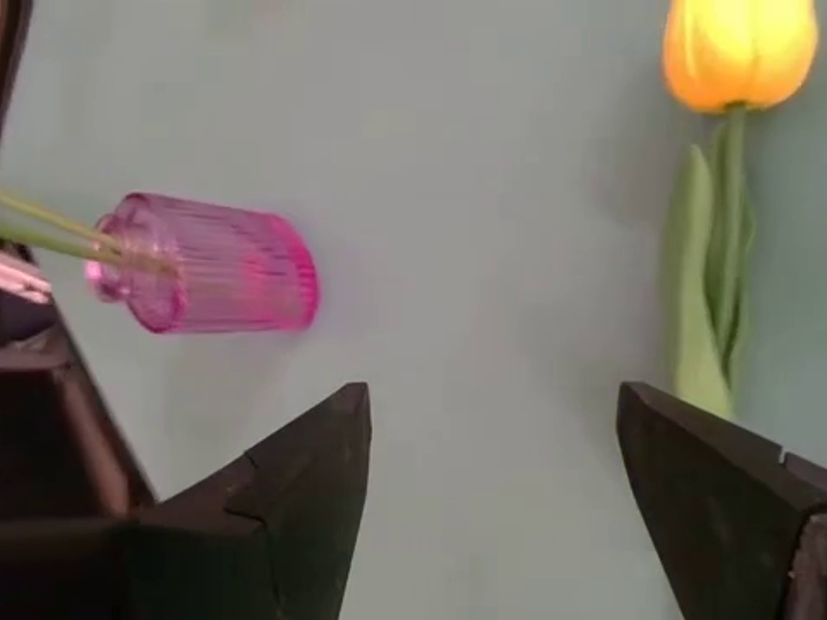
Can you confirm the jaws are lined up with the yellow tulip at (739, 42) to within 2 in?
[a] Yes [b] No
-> b
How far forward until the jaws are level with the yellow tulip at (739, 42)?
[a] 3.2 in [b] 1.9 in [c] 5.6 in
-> b
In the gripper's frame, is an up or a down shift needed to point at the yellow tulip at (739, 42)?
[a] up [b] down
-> a
